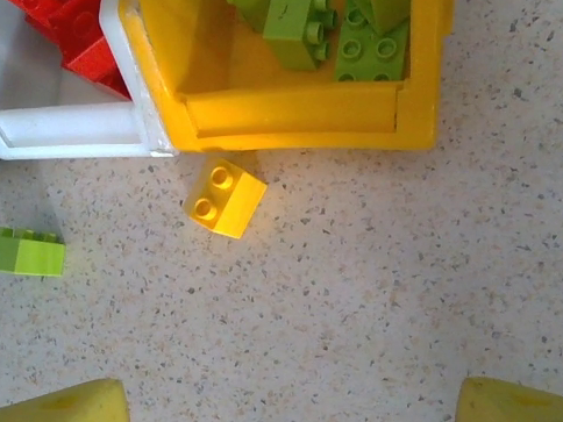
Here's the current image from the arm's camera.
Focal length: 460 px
- If this photo were rotated a quarter turn counterclockwise, would the loose green brick near x=20, y=252 end up above or below the loose yellow brick near x=223, y=198?
(1) below
(2) above
- (1)
- Which way, rightward or leftward in the camera's view, must the loose green brick near x=20, y=252 be slid to knock into the loose yellow brick near x=223, y=198?
(1) rightward
(2) leftward
- (1)
